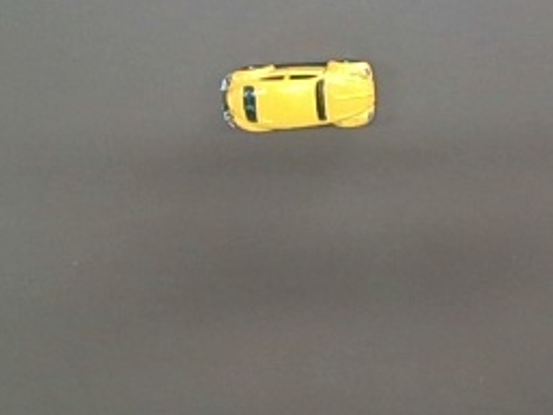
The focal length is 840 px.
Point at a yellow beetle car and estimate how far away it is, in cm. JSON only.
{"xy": [274, 97], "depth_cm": 58.5}
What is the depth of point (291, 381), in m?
0.672
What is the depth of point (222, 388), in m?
0.672
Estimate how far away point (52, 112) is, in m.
0.616
